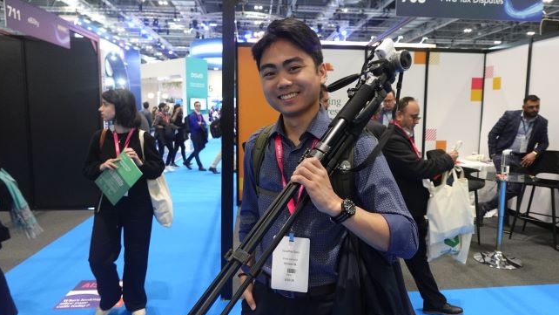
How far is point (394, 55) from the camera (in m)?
0.91
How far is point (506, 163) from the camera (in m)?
3.60
